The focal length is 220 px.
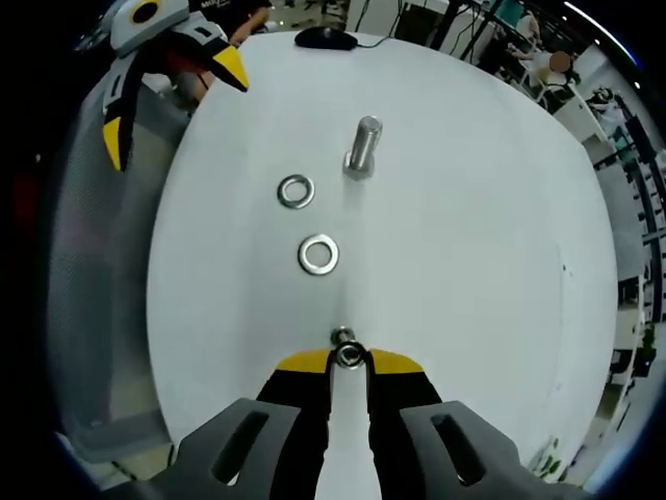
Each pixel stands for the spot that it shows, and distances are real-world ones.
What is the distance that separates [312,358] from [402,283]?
0.407 ft

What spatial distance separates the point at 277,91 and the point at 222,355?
31.8 cm

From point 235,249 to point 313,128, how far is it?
154mm

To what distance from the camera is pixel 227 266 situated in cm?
18.3

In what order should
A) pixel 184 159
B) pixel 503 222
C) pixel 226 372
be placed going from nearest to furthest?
pixel 226 372
pixel 184 159
pixel 503 222

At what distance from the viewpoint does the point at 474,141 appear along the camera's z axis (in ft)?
0.79

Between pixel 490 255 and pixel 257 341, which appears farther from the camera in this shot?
pixel 490 255

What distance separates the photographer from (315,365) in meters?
0.09

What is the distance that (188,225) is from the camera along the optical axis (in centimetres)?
18.5

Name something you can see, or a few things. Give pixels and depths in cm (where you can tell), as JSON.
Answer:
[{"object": "small bolt", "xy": [341, 335]}, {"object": "small washer", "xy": [350, 356], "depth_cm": 12.5}]

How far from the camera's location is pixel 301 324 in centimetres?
18.0

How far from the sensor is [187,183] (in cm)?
19.3

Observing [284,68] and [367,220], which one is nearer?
[367,220]

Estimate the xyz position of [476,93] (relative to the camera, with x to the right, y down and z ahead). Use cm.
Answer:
(25.6, -30.7, 27.5)

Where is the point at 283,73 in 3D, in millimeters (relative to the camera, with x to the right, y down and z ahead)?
(-85, -267, 236)

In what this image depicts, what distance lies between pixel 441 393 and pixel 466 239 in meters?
0.17

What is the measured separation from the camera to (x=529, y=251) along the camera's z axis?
0.723ft

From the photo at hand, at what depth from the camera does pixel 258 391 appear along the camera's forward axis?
6.49 inches
